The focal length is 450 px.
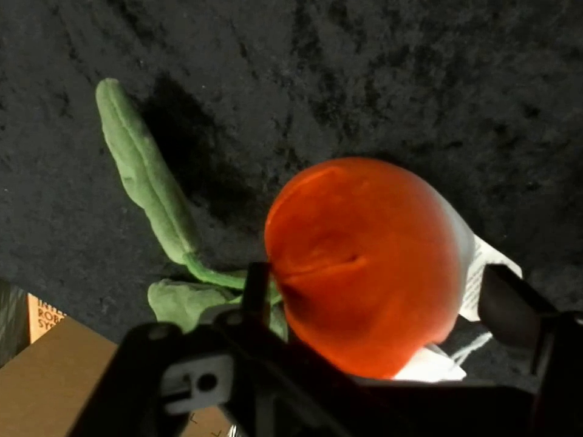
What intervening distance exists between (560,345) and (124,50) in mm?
211

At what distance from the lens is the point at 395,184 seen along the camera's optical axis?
6.08 inches

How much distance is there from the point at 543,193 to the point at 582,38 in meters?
0.06

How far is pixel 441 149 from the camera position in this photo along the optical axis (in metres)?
0.19

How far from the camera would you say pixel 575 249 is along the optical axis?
7.30 inches

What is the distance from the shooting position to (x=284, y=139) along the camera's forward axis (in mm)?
208

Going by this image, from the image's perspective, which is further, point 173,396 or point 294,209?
point 294,209

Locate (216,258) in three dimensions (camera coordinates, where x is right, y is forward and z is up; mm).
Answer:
(-42, 248, -22)

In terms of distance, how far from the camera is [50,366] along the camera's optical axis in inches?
27.38

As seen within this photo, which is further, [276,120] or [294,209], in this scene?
[276,120]

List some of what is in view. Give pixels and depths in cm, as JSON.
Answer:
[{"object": "cardboard box", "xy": [37, 389], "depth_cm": 65.9}, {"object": "red-orange round toy", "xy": [359, 243], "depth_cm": 14.4}]

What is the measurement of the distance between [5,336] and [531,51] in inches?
75.05

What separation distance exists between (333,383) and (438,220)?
85 millimetres

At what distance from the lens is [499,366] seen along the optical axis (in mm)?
219

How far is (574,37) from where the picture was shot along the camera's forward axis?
15.8 cm

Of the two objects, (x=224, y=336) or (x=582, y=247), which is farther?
(x=582, y=247)

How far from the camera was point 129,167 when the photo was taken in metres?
0.19

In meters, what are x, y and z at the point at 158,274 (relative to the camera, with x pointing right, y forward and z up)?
(-0.079, 0.265, -0.034)
